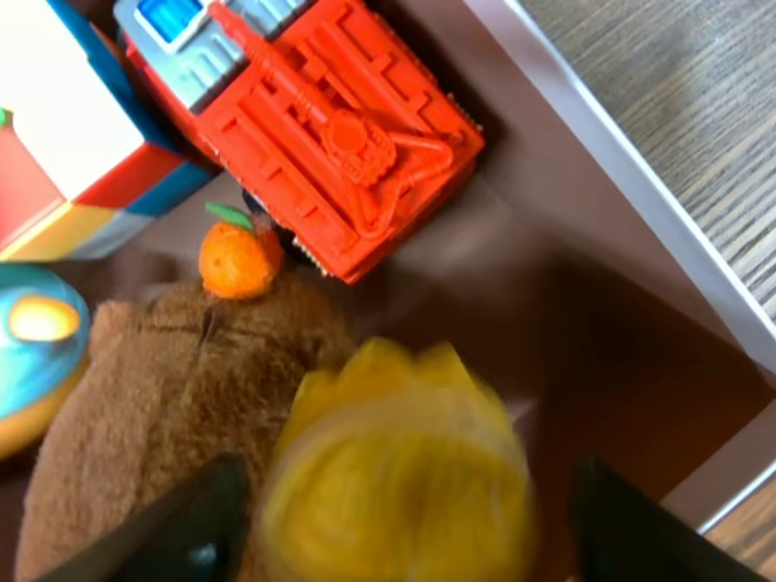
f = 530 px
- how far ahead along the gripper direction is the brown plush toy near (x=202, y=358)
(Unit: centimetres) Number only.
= 2.9
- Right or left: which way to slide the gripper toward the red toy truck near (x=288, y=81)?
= left
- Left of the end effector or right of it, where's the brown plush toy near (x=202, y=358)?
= left
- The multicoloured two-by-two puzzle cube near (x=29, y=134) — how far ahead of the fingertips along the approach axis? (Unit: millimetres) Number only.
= 58
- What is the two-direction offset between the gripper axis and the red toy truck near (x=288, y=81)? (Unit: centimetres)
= 2.3 to the left, 6.4 up
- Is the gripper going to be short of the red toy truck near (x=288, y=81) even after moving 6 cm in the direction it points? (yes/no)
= no
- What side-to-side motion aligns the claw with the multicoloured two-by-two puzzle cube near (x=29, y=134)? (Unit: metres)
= 0.091 to the left
